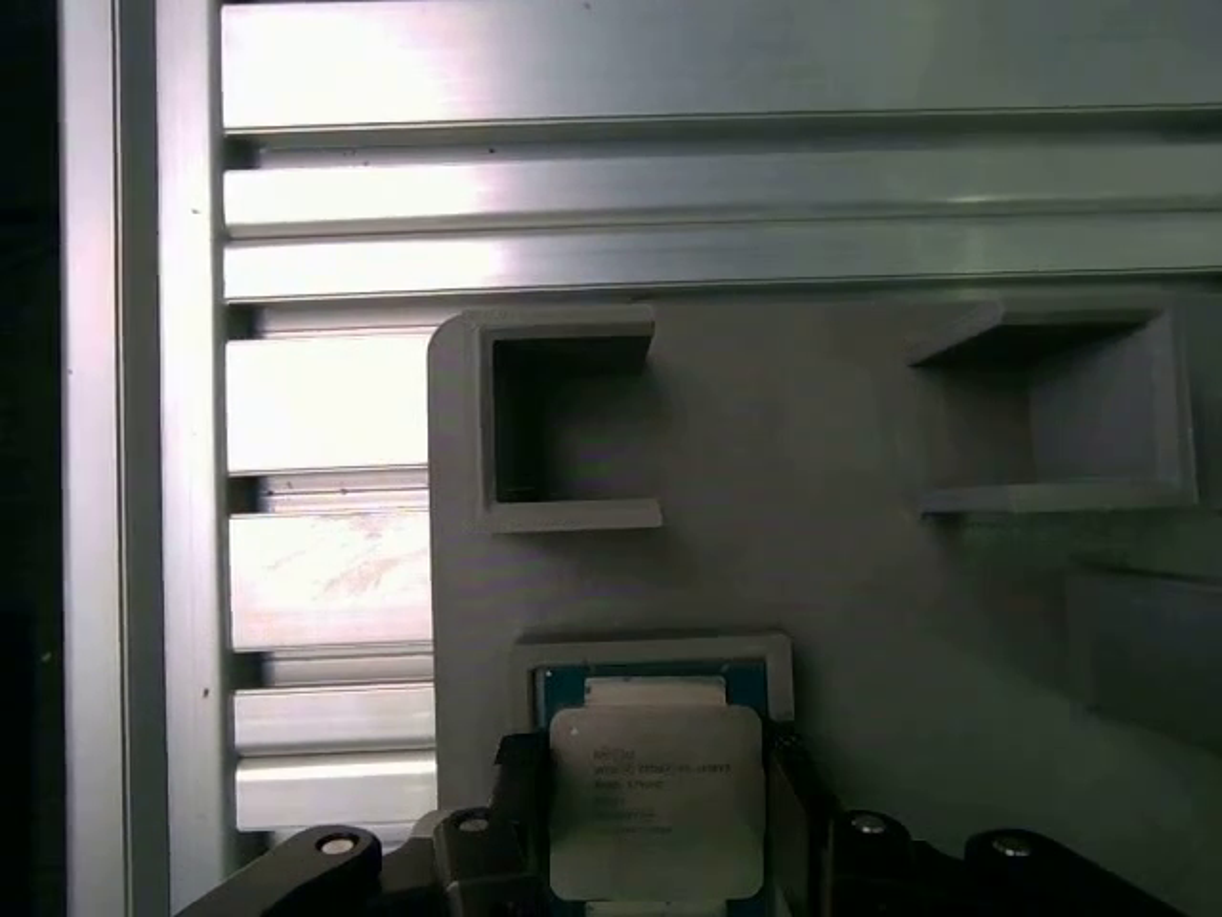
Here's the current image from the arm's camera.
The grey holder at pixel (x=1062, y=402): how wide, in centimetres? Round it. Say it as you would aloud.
Five centimetres.
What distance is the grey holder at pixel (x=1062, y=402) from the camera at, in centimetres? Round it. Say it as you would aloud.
Sixteen centimetres.
